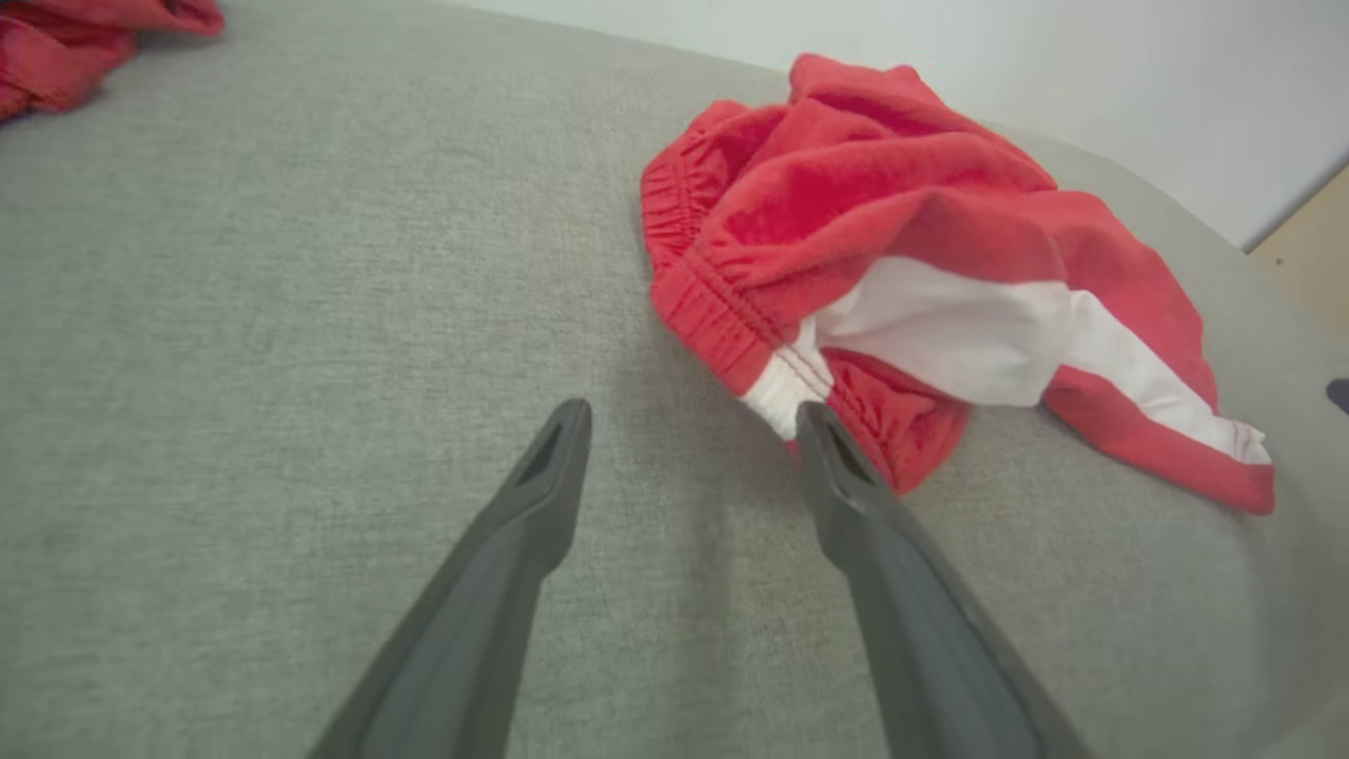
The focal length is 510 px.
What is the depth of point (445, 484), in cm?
12.2
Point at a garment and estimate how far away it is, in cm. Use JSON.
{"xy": [897, 283], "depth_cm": 11.8}
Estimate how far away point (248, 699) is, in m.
0.093
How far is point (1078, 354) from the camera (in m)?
0.182
